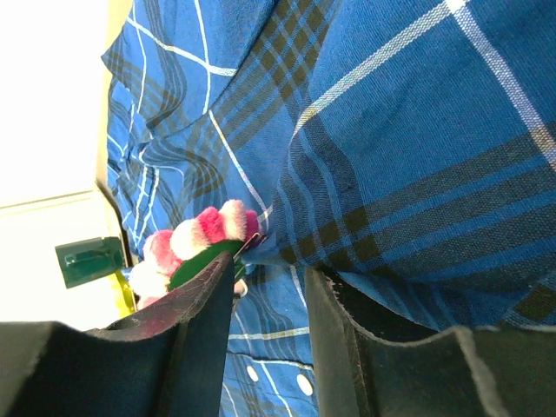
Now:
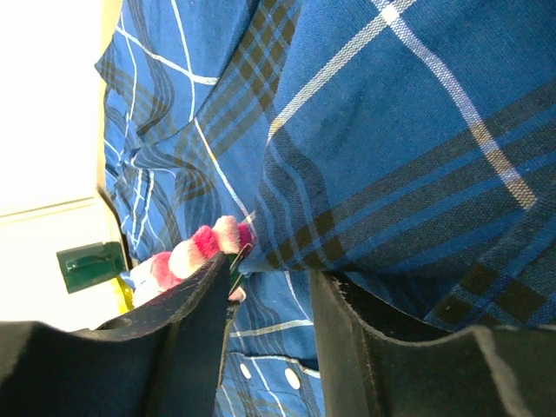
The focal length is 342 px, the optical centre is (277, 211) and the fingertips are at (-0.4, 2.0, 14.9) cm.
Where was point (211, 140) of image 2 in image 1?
[228, 132]
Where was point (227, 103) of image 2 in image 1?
[246, 95]
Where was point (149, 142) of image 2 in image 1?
[160, 135]
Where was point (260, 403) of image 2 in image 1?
[267, 406]
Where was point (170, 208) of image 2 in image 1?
[176, 206]
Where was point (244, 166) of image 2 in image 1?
[264, 158]
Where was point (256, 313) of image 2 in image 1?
[267, 317]
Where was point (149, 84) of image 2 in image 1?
[160, 77]
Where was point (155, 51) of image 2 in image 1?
[168, 42]
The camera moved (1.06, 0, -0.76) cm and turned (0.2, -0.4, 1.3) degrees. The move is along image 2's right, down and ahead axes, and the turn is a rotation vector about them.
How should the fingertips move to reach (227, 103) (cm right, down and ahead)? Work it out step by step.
Match in image 1: (246, 95)
Lens distortion: small
Without the rotation = (246, 95) rotated by (-0.2, 0.4, -1.3) degrees = (246, 97)
Parallax in x = 246 - 227 = 19 px
Pixels from centre = 246 - 277 = -31 px
Depth = (focal length × move right - pixels from centre × move ahead) / parallax = (342 × 1.06 - (-31) × (-0.76)) / 19 = (362.52 - 23.56) / 19 = 338.96 / 19 = 17.8 cm
Right of the camera = (x - centre x) × depth / focal length = (227 - 277) × 17.8 / 342 = -2.6 cm
Down from the camera = (y - centre y) × depth / focal length = (103 - 211) × 17.8 / 342 = -5.6 cm
From the fingertips = (right, down, depth) - fingertips = (-2.6, -5.6, 17.8) - (-0.4, 2.0, 14.9) = (-2.2, -7.6, 2.9) cm
Is that point where the fingertips would close? no
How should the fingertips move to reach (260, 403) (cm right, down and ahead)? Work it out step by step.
Match in image 1: (267, 406)
Lens distortion: small
Without the rotation = (267, 406) rotated by (-0.2, 0.4, -1.3) degrees = (274, 408)
Parallax in x = 274 - 260 = 14 px
Pixels from centre = 274 - 277 = -3 px
Depth = (focal length × move right - pixels from centre × move ahead) / parallax = (342 × 1.06 - (-3) × (-0.76)) / 14 = (362.52 - 2.28) / 14 = 360.24 / 14 = 25.7 cm
Right of the camera ≈ -1.4 cm
Down from the camera ≈ 14.6 cm
From the fingertips = (right, down, depth) - fingertips = (-1.4, 14.6, 25.7) - (-0.4, 2.0, 14.9) = (-1.0, 12.6, 10.8) cm
Is that point where the fingertips would close? no
